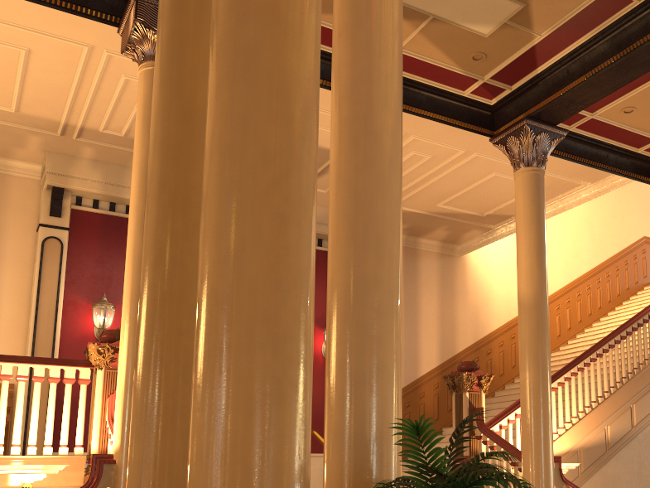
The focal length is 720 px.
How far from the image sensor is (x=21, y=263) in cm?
1066

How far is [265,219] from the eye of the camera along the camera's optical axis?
6.96 feet

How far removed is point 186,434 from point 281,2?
59.5 inches

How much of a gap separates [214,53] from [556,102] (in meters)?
6.37

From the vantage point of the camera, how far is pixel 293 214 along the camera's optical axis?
2.17 meters

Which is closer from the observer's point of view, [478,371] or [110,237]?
[478,371]

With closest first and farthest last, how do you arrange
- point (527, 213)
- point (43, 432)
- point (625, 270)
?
point (527, 213)
point (43, 432)
point (625, 270)

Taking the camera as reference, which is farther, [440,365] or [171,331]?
[440,365]

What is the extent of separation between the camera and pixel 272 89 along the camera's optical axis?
2.25 m

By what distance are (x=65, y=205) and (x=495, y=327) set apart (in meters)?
8.09

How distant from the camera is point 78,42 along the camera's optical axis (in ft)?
26.6

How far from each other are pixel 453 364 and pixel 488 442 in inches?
201

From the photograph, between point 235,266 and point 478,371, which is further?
point 478,371

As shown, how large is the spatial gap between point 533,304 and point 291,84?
20.4 ft

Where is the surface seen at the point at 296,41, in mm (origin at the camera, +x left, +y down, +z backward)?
(87, -610, -2334)

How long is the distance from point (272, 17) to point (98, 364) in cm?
529

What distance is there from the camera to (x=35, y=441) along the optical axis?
21.6 feet

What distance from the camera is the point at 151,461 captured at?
263 cm

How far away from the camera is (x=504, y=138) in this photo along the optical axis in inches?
340

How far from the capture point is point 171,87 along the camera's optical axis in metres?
3.10

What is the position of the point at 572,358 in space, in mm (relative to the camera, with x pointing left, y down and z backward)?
(-4775, 2159, -13269)

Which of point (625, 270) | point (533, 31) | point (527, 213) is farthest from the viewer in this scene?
point (625, 270)

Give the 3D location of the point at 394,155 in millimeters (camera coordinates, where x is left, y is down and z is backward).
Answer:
(-326, -409, -3451)
